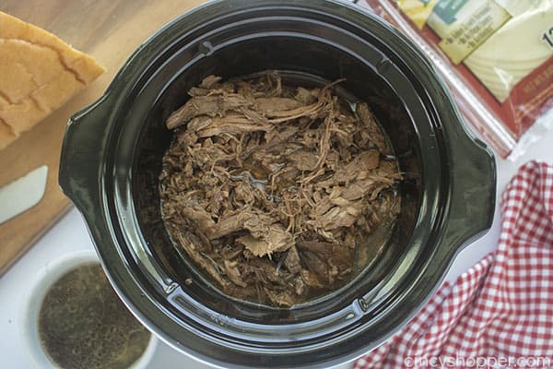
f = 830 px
Do you know how wide the shredded roast beef seen at (276, 186) is? (Unit: centimeters) Digits only. 18.7
What is the longest measurement of the slow cooker handle seen at (470, 192)? (Unit: centimeters) Digits only. 7.6
What's the z-distance of the shredded roast beef seen at (276, 186) from the camera? (Unit: centimeters) Digits only. 65.5
